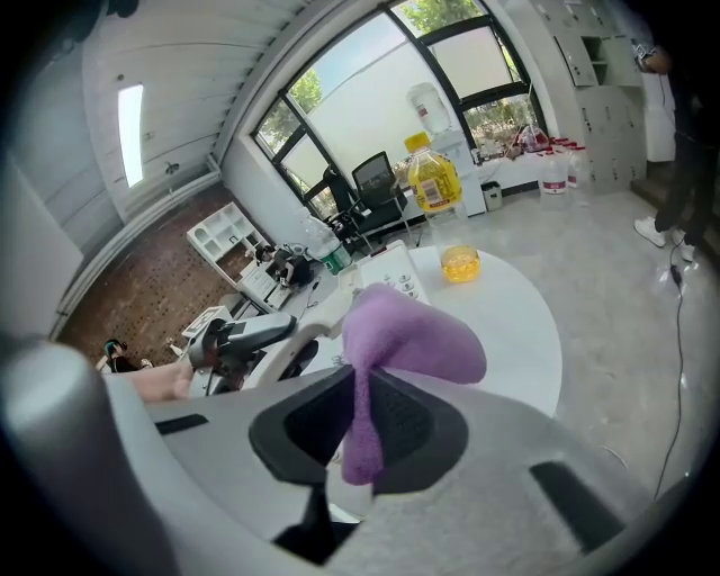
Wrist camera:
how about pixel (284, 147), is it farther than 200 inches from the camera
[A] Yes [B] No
B
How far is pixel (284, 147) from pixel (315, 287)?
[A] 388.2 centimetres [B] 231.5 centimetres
B
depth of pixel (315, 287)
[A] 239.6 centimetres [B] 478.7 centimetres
A
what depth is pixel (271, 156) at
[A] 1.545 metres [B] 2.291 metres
B
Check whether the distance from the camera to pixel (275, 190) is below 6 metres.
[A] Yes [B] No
A
